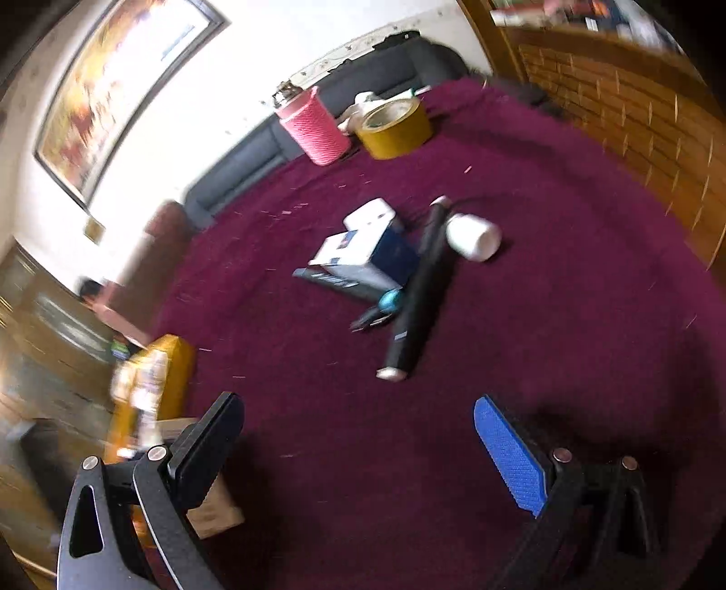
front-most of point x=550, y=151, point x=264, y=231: point x=550, y=151
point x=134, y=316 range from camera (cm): 116
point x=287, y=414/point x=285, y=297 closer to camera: point x=287, y=414
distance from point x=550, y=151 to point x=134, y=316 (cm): 172
